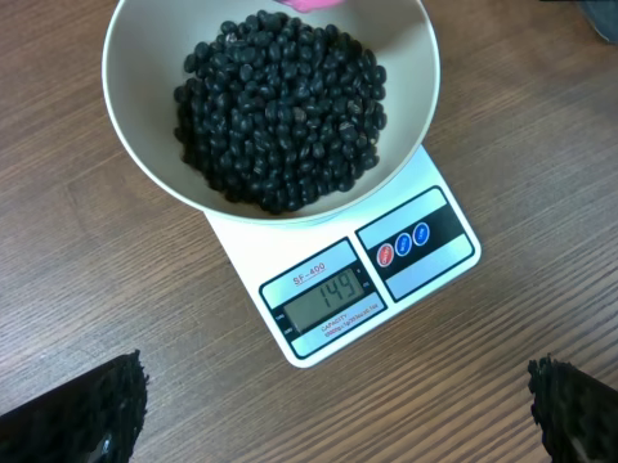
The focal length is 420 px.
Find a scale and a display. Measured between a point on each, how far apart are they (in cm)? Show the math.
Scale: at (352, 268), depth ≈ 27.8 cm
Display: at (323, 301), depth ≈ 27.4 cm
Difference in the image plane ≈ 2.9 cm
Depth difference = 27.8 − 27.4 = 0.4 cm
Straight-line distance = √(difference in the image plane² + depth difference²) = √(2.9² + 0.4²) = 2.9 cm
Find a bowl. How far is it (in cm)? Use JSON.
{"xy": [157, 30], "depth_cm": 23.2}
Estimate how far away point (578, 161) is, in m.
0.325
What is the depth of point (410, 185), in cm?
28.6
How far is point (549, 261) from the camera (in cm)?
31.0
